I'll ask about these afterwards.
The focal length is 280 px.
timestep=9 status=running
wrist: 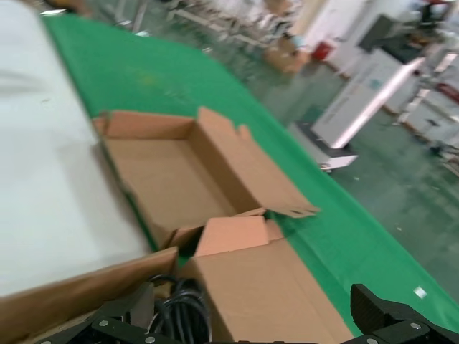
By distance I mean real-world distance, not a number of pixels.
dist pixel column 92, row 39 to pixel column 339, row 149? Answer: about 232.8 centimeters
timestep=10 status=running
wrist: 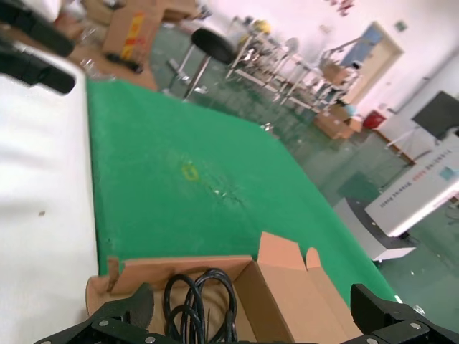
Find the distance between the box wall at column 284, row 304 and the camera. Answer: about 35.5 centimeters
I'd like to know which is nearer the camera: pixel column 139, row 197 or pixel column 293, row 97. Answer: pixel column 139, row 197
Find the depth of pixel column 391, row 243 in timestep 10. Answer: about 210.7 centimeters
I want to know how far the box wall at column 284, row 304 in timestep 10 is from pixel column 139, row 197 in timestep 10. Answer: about 25.1 centimeters
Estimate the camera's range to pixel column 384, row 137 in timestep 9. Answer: about 489.1 centimeters
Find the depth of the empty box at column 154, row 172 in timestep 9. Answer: about 47.9 centimeters
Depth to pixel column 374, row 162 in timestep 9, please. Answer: about 371.9 centimeters
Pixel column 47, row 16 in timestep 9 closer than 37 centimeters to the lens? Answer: nope
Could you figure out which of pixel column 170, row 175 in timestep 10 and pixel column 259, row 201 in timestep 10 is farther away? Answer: pixel column 259, row 201 in timestep 10
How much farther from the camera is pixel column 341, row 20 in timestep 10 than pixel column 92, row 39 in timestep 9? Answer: 434.0 centimeters
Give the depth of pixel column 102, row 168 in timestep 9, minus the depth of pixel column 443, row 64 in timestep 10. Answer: -579.3 centimeters
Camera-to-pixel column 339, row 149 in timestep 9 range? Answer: about 260.1 centimeters
